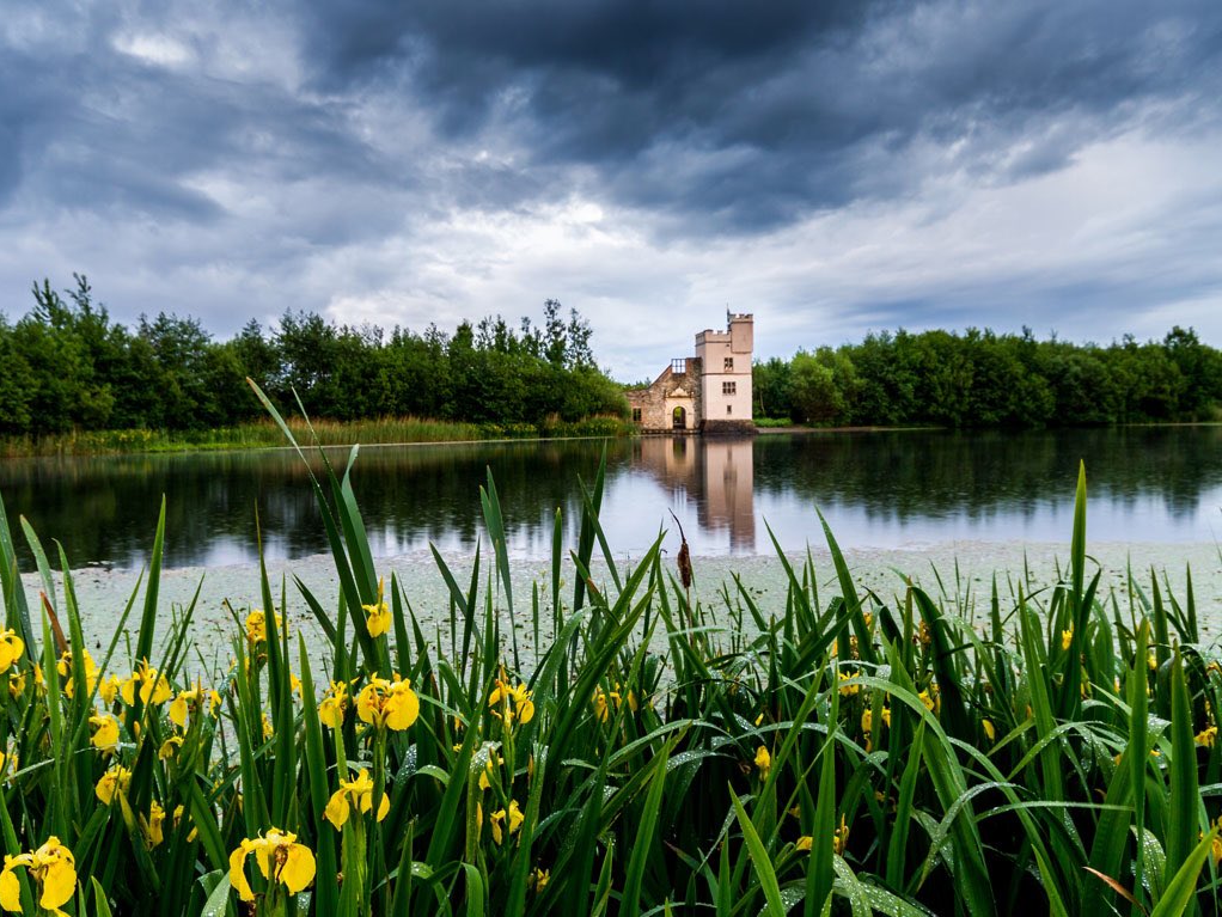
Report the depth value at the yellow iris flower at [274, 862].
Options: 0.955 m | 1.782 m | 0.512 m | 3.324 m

0.955 m

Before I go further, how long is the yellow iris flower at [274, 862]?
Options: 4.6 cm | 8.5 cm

8.5 cm

